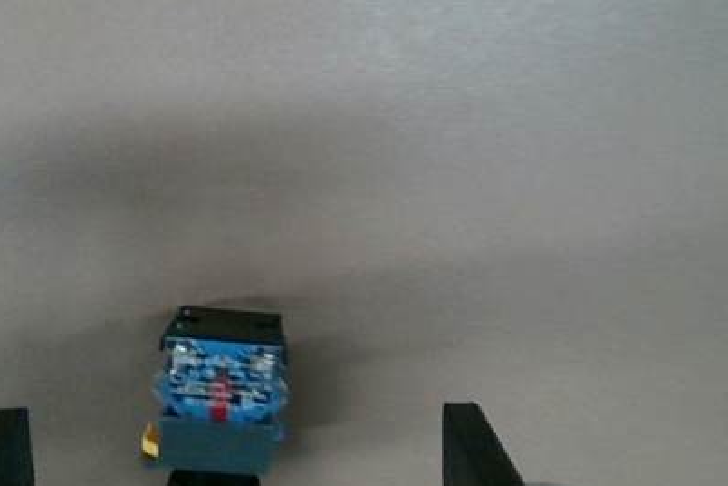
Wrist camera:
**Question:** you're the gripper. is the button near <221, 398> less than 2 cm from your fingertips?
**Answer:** no

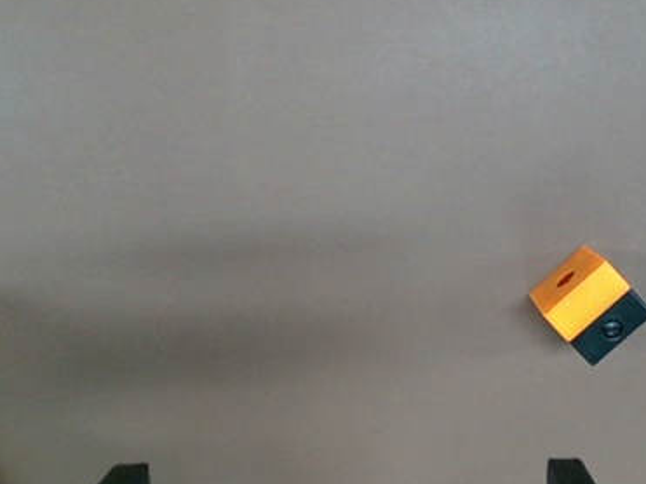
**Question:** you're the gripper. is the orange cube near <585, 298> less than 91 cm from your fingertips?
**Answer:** yes

